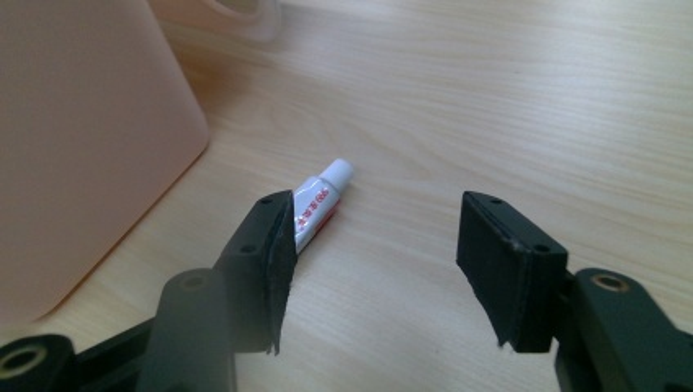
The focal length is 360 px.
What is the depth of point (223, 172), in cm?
21.6
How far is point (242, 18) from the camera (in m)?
0.288
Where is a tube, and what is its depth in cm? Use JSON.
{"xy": [322, 203], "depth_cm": 17.8}
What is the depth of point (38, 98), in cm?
13.6
